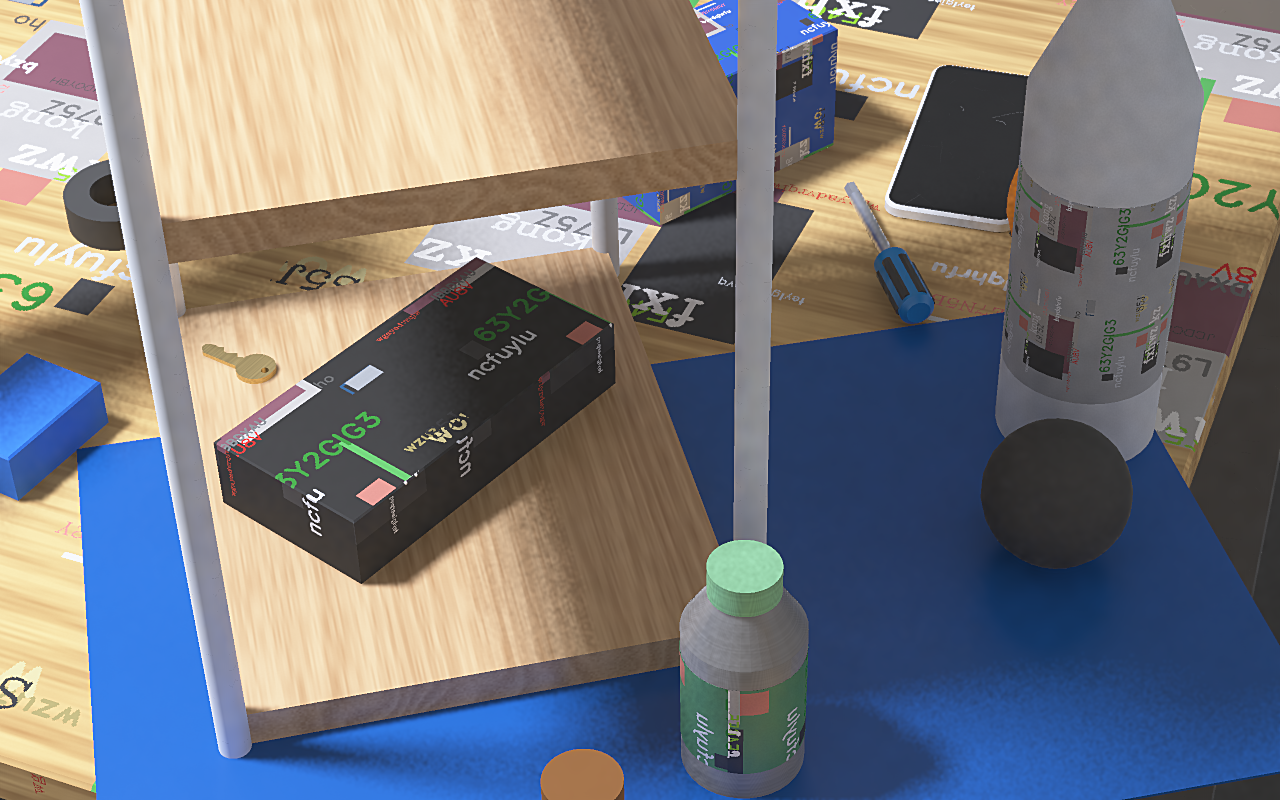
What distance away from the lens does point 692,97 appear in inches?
36.44

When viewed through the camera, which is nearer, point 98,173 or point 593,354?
point 593,354

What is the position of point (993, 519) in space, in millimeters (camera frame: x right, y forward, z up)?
(156, 1091, -53)

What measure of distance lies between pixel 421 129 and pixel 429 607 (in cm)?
25.1

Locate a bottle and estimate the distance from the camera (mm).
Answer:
[743,675], 966 mm

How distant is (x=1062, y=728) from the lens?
1.04 m

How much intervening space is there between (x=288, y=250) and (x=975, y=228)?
1.194ft

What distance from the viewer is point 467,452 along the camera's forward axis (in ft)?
3.65

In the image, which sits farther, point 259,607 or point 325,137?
point 259,607

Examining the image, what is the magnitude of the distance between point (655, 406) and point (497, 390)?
0.09 m

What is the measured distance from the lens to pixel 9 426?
3.812 feet

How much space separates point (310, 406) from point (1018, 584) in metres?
0.33

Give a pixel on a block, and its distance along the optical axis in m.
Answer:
[43,420], 1.165 m

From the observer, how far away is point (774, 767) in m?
1.00

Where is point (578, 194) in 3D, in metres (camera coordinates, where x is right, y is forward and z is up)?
(-0.022, 0.902, 0.075)

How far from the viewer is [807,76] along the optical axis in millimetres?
1334

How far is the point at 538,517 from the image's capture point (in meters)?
1.12

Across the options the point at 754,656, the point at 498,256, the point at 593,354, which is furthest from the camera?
the point at 498,256

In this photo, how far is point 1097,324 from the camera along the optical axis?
3.637 ft
